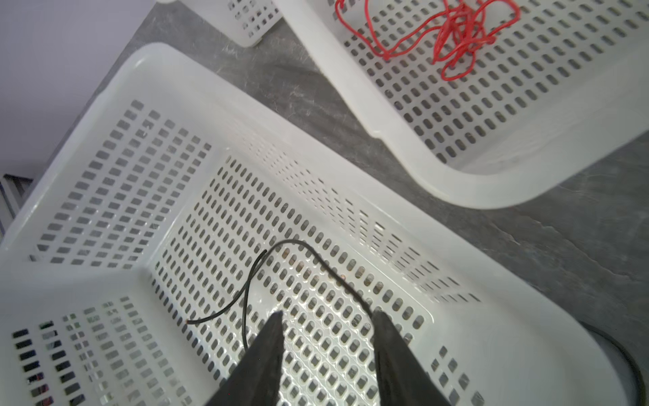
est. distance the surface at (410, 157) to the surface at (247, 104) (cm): 10
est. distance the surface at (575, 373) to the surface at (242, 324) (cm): 23
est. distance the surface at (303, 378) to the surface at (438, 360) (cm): 11
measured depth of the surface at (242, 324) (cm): 22
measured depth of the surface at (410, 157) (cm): 11
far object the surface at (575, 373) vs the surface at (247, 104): surface at (247, 104)
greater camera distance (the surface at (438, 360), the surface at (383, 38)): surface at (383, 38)
